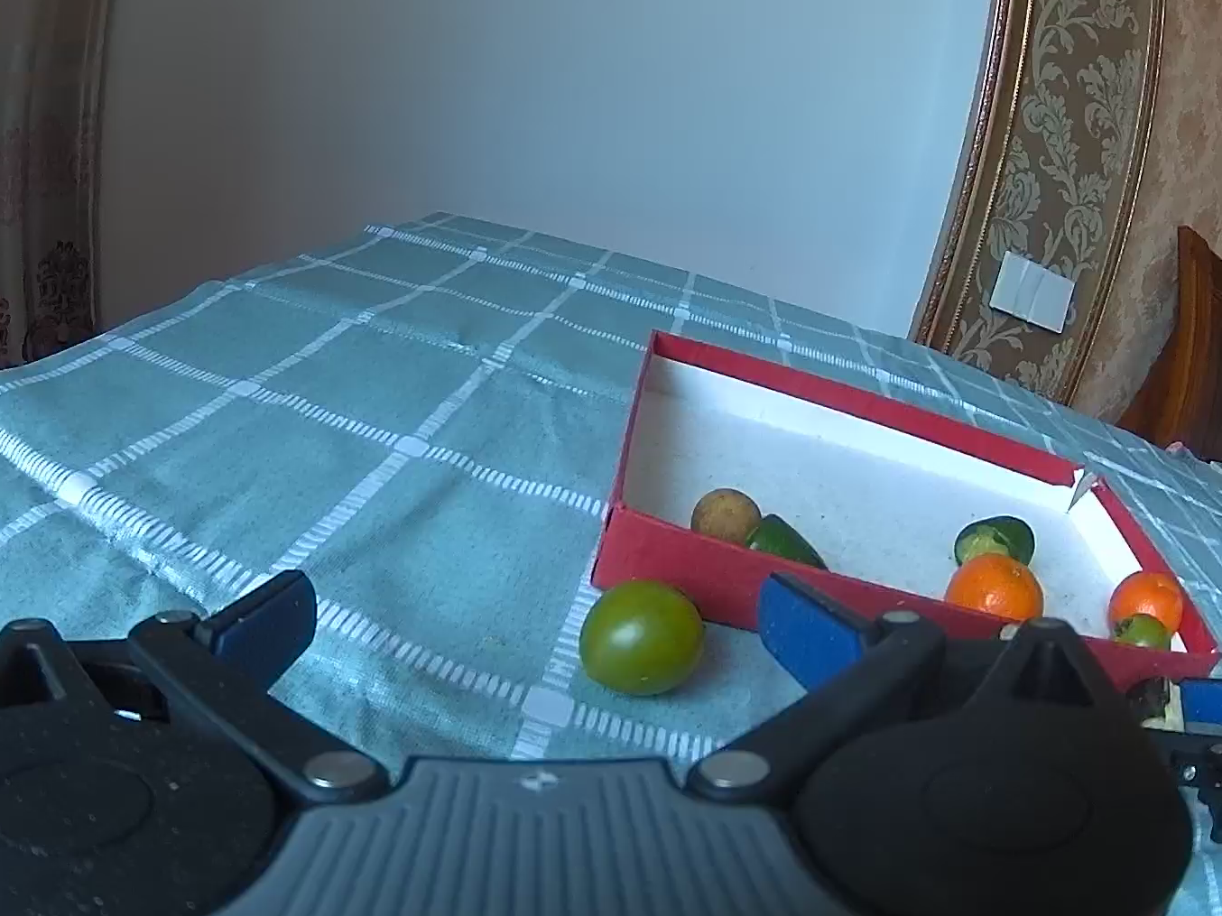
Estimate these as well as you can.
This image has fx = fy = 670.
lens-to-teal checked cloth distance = 0.271 m.
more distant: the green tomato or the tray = The tray.
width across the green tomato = 0.035 m.
